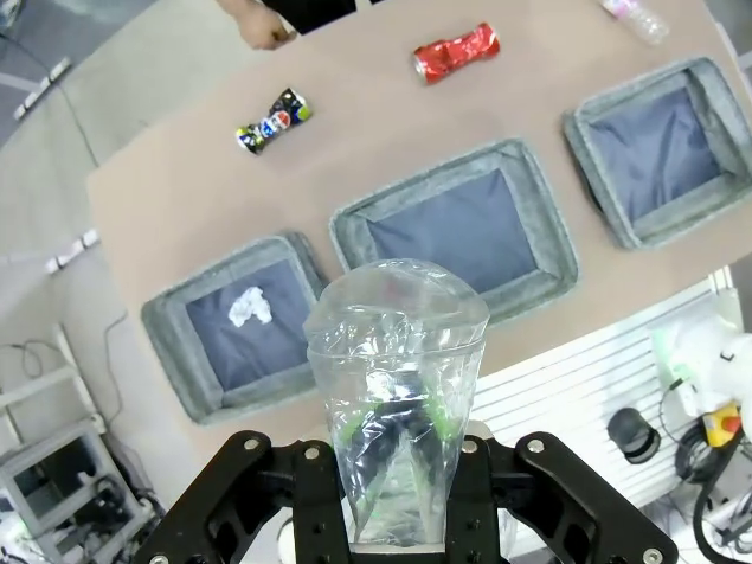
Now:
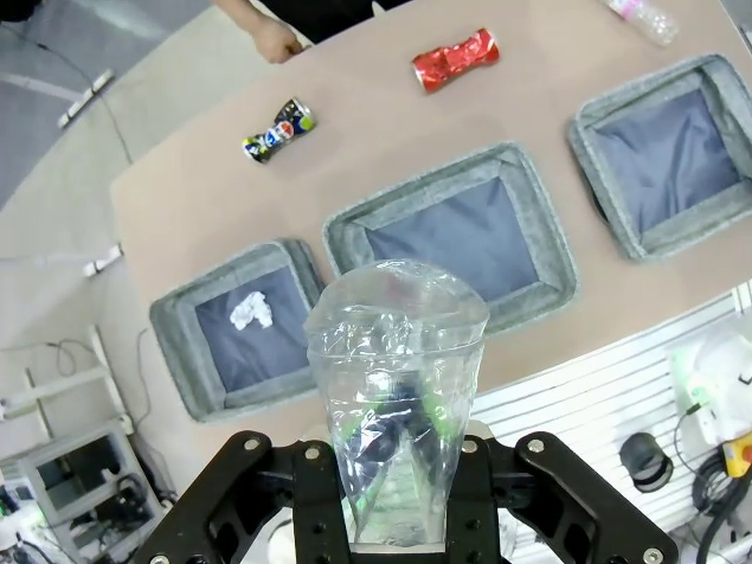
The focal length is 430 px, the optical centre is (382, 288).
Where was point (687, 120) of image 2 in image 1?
[673, 115]
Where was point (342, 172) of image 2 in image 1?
[341, 163]
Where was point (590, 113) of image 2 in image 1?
[588, 109]
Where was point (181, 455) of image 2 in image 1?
[158, 452]
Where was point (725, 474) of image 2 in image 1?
[706, 444]
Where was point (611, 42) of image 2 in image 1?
[604, 39]
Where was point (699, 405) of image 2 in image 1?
[681, 381]
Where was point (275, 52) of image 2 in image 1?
[261, 39]
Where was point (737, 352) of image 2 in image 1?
[717, 330]
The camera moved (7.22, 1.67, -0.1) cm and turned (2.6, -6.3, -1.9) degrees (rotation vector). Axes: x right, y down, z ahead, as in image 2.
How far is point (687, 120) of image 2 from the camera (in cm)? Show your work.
Match in image 1: (673, 115)
Lens distortion: too large to triangulate
Estimated depth: about 48.3 cm
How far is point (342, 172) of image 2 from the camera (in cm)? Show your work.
Match in image 1: (341, 163)
Lens distortion: small
With the camera's turn undone = (341, 163) rotated by (-2.6, 6.3, 1.9) degrees = (392, 184)
Parallax in x = 392 - 342 = 50 px
Pixels from centre = 392 - 382 = 10 px
Depth = (focal length * move right - pixels from centre * move ahead) / parallax = (430 * 7.22 - 10 * (-0.1)) / 50 = (3104.6 - (-1)) / 50 = 3105.6 / 50 = 62.1 cm
